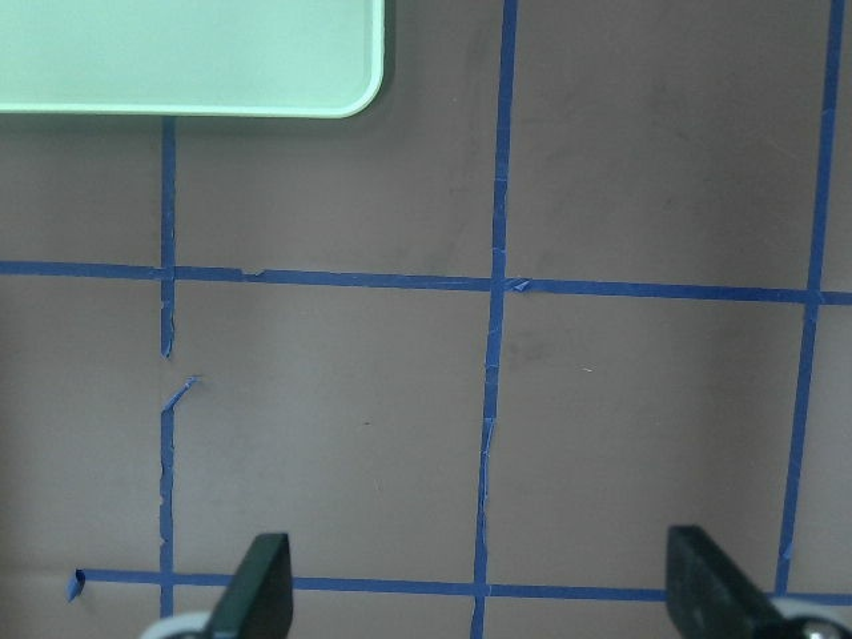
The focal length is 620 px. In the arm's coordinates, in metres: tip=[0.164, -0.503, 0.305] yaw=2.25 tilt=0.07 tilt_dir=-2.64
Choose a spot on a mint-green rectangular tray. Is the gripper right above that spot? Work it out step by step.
Mint-green rectangular tray: pixel (290, 59)
Where the gripper would land: (443, 385)
Gap right in the picture ~ -0.105 m
Gap up in the picture ~ 0.238 m
Picture right, in the arm's axes = (cos(yaw), sin(yaw)) = (cos(2.25), sin(2.25)) = (-0.628, 0.778)
Picture up, in the arm's axes = (-sin(yaw), cos(yaw)) = (-0.778, -0.628)
Move = gap right * picture right + gap up * picture up = -0.105 * (-0.628, 0.778) + 0.238 * (-0.778, -0.628) = (-0.119, -0.231) m
Goal = tip + move = (0.164, -0.503) + (-0.119, -0.231) = (0.045, -0.734) m
Distance to move = sqrt((-0.119)**2 + (-0.231)**2) = 0.260 m
Lined up (within 0.02 m)? 0.260 >= 0.02, so no
